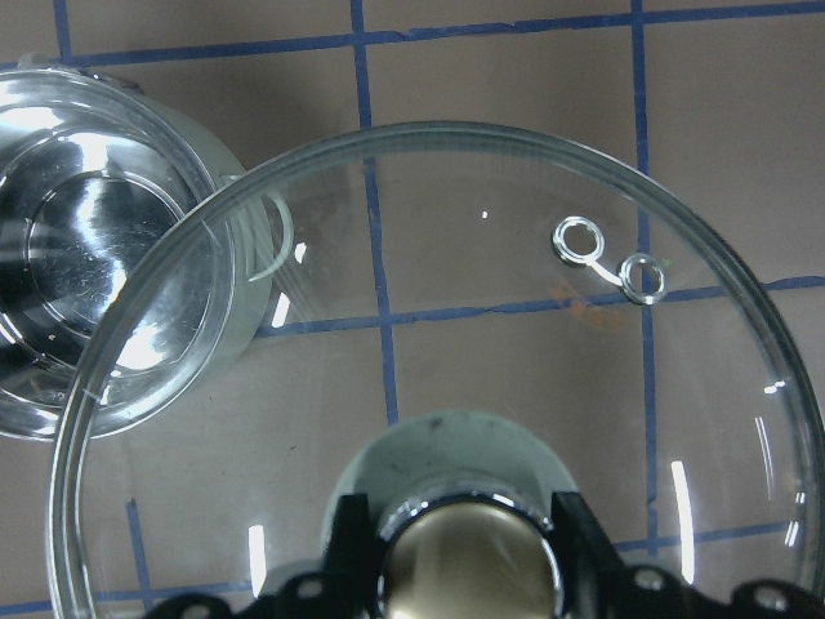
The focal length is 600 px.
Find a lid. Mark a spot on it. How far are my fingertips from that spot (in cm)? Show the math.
Where the fingertips would meet: at (459, 525), depth ~ 16.0 cm
Lid: at (436, 283), depth ~ 52.2 cm
Ahead = object depth - fingertip depth = 52.2 - 16.0 = 36.2 cm
Right of the fingertips ~ 0.7 cm
Down from the fingertips ~ -8.1 cm
Straight-line distance = sqrt(ahead**2 + right**2 + down**2) = sqrt(36.2**2 + 0.7**2 + (-8.1)**2) = 37.1 cm
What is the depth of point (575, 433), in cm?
55.3
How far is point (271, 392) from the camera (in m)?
0.536
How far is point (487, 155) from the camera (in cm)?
19.5
